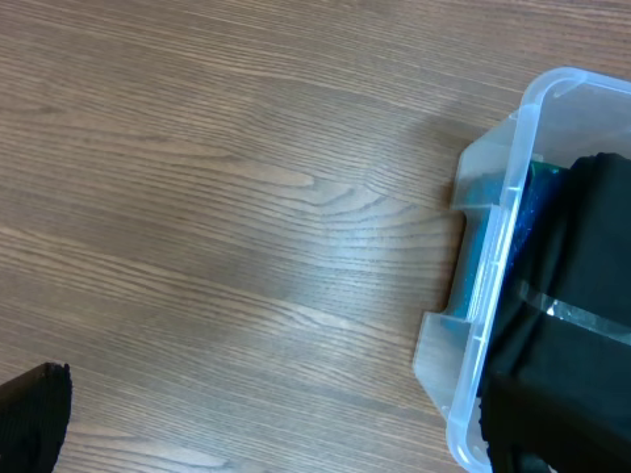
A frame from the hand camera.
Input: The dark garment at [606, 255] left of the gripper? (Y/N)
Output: N.
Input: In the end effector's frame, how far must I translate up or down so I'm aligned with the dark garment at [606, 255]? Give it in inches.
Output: 3.2 in down.
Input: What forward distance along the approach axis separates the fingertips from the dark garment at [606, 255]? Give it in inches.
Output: About 8.5 in.
